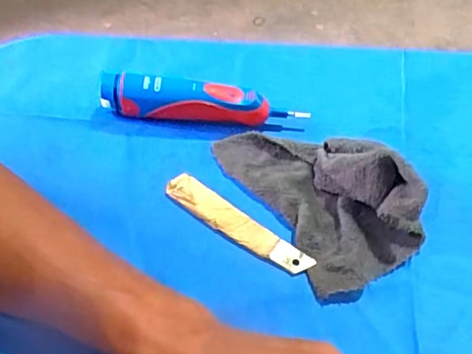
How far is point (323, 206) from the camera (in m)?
0.344
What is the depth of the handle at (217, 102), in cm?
40.3
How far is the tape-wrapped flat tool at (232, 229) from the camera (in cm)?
37.6
